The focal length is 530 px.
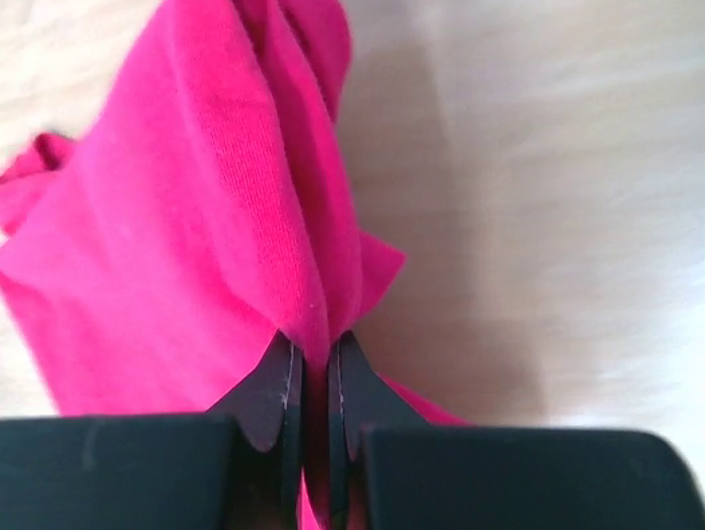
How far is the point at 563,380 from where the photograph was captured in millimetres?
197

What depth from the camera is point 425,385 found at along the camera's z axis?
0.217 metres

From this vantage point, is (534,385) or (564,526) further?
(534,385)

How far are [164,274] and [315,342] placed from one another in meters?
0.097

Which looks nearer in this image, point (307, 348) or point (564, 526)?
point (564, 526)

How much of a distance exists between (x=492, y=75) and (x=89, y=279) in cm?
20.5

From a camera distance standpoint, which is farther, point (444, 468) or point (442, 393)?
point (442, 393)

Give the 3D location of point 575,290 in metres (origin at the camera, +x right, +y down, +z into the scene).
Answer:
(0.079, 0.009, 0.189)

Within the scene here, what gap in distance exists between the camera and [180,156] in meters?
0.170

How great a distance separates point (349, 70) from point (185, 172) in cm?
7.6

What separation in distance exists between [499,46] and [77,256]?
21.2cm

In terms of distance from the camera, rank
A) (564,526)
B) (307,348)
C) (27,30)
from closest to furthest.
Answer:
(564,526) → (307,348) → (27,30)

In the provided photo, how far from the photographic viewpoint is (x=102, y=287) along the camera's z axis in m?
0.250

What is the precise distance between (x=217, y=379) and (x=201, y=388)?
0.023 meters

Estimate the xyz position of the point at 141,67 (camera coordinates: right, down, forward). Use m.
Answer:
(-0.069, -0.065, 0.169)

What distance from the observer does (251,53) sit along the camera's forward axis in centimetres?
13.5

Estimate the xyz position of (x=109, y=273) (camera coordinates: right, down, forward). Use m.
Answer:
(-0.115, 0.004, 0.241)

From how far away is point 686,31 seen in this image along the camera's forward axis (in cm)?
16.2

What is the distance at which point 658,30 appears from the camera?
0.165m

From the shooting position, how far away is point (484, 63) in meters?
0.185

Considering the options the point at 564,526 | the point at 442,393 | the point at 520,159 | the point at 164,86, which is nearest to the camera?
the point at 564,526

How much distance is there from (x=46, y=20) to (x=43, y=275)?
0.129 m

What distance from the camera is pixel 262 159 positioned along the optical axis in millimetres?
131
